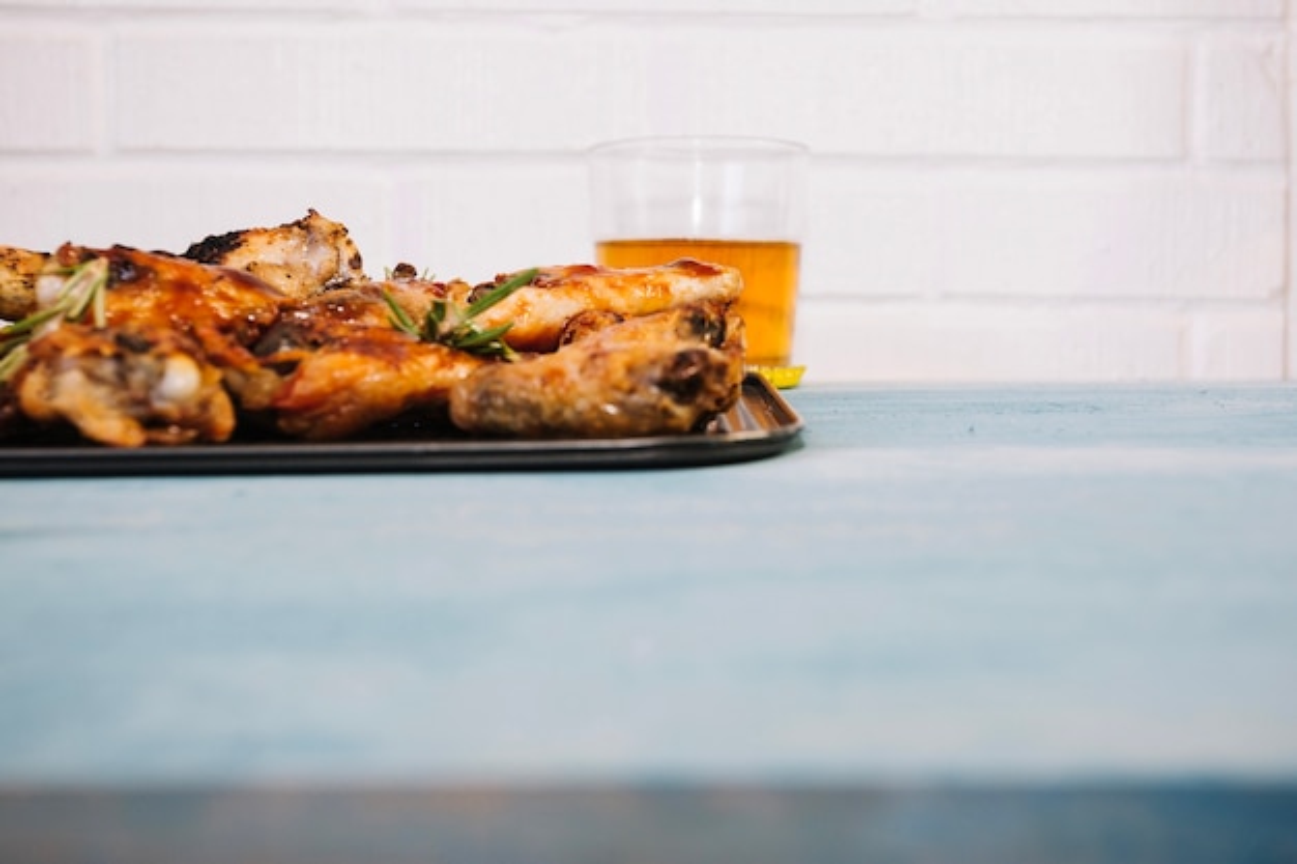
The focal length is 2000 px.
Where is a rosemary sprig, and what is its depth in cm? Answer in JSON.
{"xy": [460, 320], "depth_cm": 57.3}
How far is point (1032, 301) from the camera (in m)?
0.920
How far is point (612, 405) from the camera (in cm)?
52.3
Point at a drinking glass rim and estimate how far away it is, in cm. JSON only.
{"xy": [701, 146], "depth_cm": 78.1}
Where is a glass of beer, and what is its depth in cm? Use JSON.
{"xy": [709, 220], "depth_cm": 76.8}
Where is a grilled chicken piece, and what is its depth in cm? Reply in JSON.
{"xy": [595, 295], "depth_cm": 63.1}
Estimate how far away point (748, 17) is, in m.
0.893
